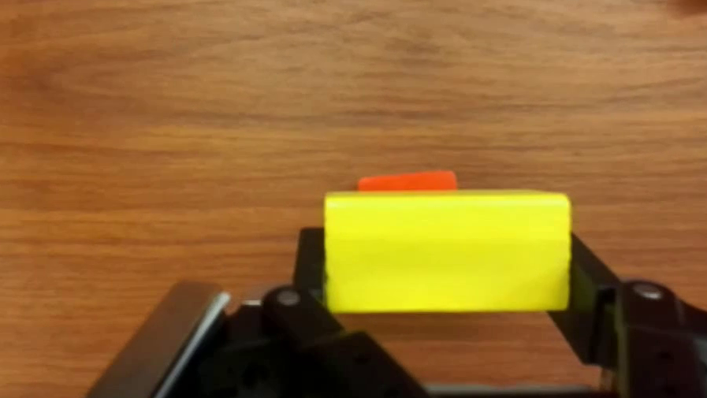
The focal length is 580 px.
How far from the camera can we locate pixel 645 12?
203 mm

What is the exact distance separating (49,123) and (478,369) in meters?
0.18

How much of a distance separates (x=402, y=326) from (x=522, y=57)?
0.10m

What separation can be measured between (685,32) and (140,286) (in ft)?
0.70

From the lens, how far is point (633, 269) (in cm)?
20.4

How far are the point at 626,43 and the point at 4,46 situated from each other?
0.22 m

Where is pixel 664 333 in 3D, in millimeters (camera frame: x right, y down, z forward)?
(56, 24, 105)

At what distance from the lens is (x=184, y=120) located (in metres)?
0.21

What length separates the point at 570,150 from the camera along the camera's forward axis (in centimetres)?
20.4

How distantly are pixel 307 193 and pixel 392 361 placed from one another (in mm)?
119

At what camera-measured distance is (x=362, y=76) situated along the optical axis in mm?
207

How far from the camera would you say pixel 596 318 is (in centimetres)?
13.2

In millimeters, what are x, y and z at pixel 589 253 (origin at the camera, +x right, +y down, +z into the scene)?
(60, 14, 148)

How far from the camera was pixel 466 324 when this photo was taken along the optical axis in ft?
0.68

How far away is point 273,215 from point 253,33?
6.6 cm

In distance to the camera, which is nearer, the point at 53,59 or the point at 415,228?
the point at 415,228

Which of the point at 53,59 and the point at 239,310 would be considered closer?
the point at 239,310

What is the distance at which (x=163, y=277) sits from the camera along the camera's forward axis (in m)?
0.21

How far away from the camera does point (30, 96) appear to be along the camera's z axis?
0.693 feet

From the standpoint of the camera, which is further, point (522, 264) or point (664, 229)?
point (664, 229)

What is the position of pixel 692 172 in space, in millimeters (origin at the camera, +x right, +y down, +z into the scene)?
(117, -9, 203)
